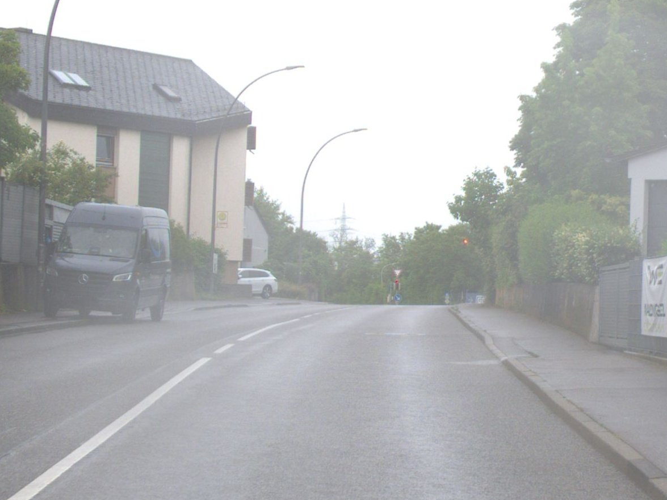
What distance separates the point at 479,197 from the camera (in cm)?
7221

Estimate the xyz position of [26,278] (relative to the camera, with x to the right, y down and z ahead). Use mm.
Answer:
(-6808, 636, 43544)

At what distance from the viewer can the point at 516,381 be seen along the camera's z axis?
23329 millimetres

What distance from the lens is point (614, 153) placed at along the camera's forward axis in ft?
152

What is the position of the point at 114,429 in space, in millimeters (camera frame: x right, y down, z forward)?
(-1864, 1525, 16703)

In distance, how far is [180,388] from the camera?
21154 mm

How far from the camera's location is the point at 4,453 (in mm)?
14743

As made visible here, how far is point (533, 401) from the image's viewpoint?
66.2ft

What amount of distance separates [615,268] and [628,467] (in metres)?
18.8

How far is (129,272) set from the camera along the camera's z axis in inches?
1667

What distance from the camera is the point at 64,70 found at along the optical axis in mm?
45921

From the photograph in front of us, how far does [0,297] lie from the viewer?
4091 centimetres

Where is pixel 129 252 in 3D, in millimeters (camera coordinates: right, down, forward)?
(-4496, 67, 43068)
